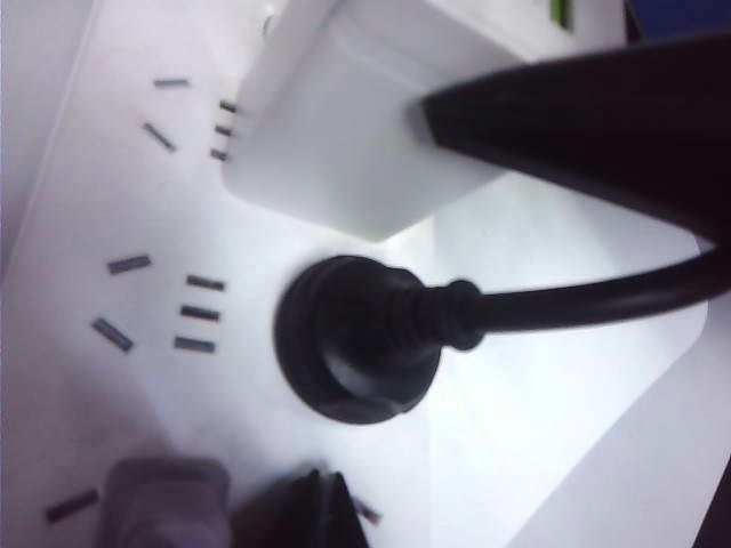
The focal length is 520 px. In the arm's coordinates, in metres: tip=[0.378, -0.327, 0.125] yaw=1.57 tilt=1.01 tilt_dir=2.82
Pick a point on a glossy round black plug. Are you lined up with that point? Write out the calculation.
Glossy round black plug: pixel (348, 339)
Going straight down, the gripper lands at: (308, 484)
Error right in the picture ≈ 0.000 m
Error up in the picture ≈ 0.025 m
Picture right, in the arm's axes = (cos(yaw), sin(yaw)) = (cos(1.57), sin(1.57)) = (0.001, 1.000)
Picture up, in the arm's axes = (-sin(yaw), cos(yaw)) = (-1.000, 0.001)
Move = error right × picture right + error up × picture up = 0.000 × (0.001, 1.000) + 0.025 × (-1.000, 0.001) = (-0.025, 0.000) m
New position = tip + move = (0.378, -0.327) + (-0.025, 0.000) = (0.353, -0.327) m
Distance to move = √((-0.025)² + 0.000²) = 0.025 m
Lined up (within 0.02 m)? 0.025 ≥ 0.02, so no
